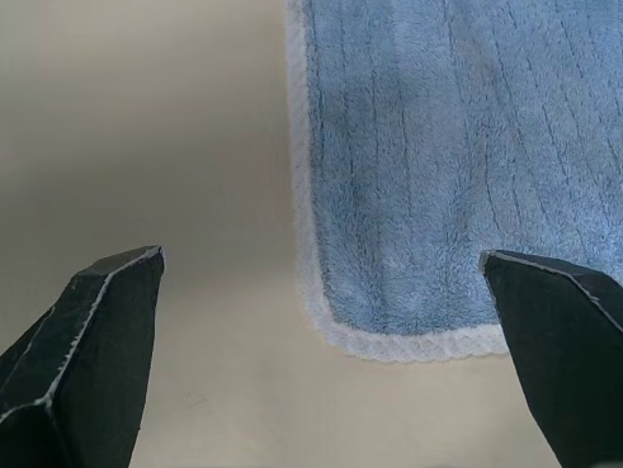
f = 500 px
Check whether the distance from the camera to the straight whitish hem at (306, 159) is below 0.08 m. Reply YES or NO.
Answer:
NO
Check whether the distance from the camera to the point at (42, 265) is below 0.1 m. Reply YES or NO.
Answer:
NO
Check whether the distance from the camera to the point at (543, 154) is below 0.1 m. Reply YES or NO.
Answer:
NO
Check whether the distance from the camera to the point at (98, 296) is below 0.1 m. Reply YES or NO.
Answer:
YES
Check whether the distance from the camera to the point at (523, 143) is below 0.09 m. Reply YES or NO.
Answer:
NO
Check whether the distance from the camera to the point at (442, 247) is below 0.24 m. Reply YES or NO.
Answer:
YES
